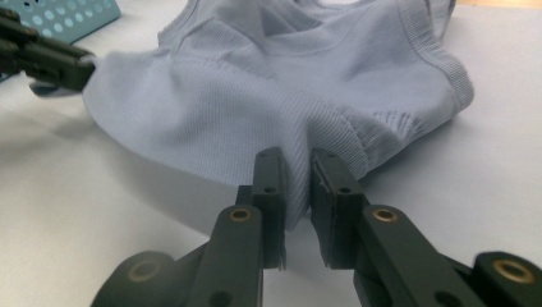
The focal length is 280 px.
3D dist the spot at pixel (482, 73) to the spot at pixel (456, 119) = 5.9 centimetres
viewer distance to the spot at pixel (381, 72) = 18.1 centimetres
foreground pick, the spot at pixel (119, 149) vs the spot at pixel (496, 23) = The spot at pixel (119, 149)
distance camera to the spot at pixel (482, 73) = 21.0 centimetres
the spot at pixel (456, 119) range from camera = 18.4 centimetres
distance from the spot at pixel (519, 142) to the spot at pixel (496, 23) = 15.0 centimetres
